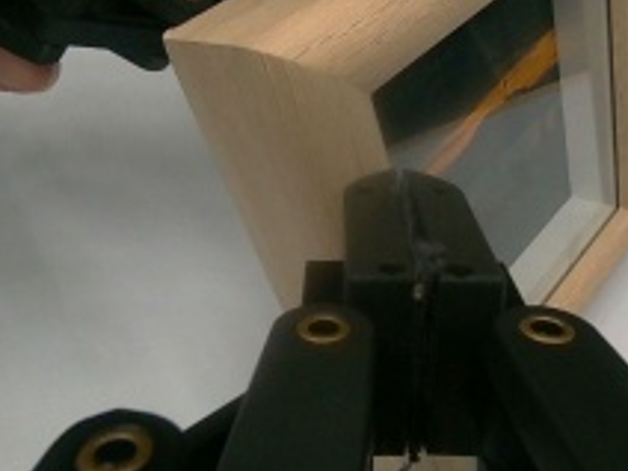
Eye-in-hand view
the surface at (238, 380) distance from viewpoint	185 mm
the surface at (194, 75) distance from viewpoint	94 mm
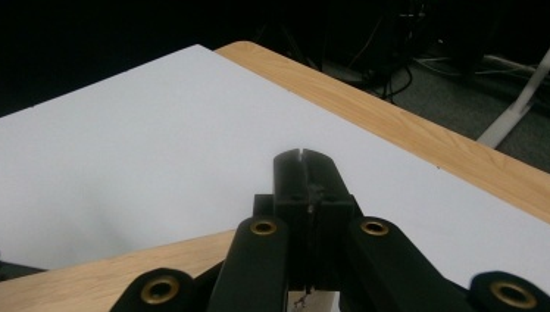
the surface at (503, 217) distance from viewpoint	274 mm
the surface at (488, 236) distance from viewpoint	260 mm
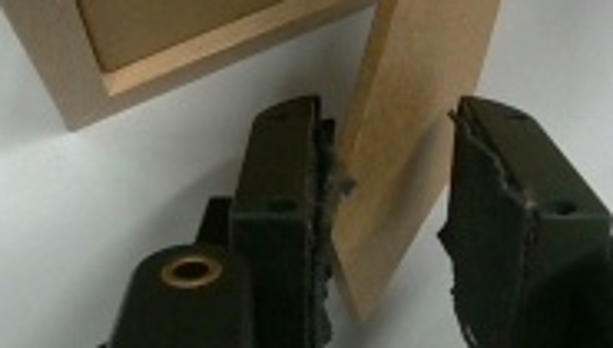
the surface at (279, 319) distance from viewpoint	72 mm
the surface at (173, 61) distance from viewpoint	135 mm
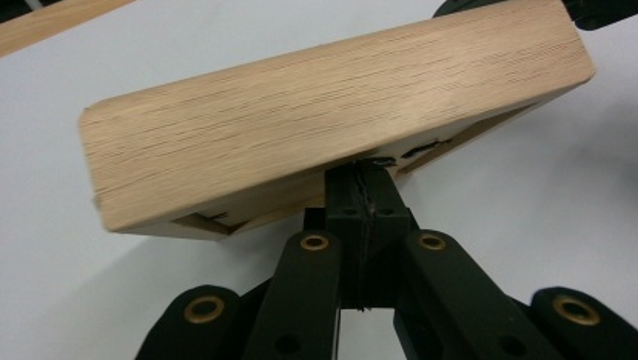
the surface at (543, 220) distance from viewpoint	182 mm
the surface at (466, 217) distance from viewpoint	184 mm
